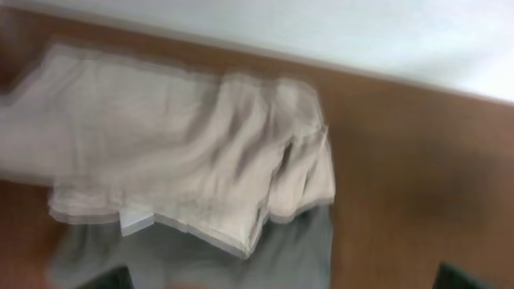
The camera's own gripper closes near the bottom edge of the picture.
measured fingertip distance to the grey garment at pixel (281, 278) (inches) = 9.4
